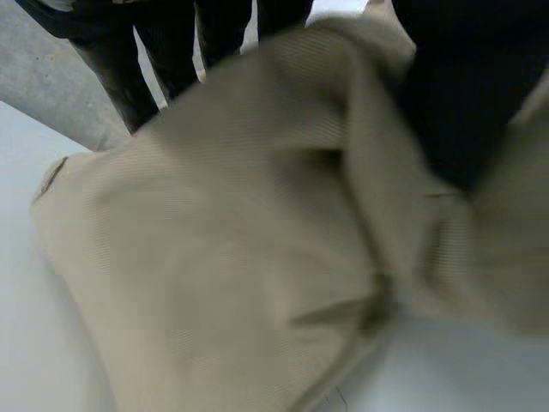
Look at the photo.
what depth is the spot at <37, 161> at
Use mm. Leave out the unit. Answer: 385
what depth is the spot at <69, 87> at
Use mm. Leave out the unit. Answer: 447
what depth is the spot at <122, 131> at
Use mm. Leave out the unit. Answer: 486
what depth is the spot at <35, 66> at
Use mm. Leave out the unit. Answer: 428
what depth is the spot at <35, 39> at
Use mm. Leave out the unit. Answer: 419
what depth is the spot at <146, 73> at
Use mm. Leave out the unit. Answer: 467
